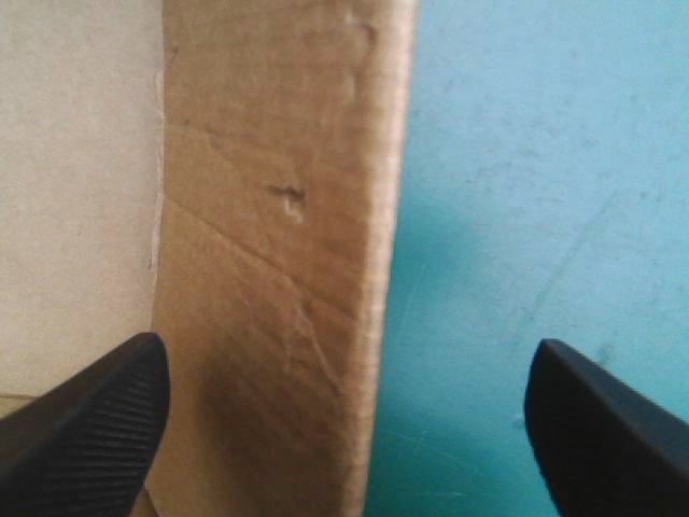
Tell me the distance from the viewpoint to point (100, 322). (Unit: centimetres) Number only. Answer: 18.7
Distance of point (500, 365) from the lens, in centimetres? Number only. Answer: 19.1
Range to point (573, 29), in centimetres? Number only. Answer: 16.9
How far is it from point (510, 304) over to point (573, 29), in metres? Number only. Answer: 0.092
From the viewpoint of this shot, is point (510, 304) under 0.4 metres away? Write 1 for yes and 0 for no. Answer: 1
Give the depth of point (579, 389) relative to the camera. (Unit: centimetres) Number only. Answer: 9.8
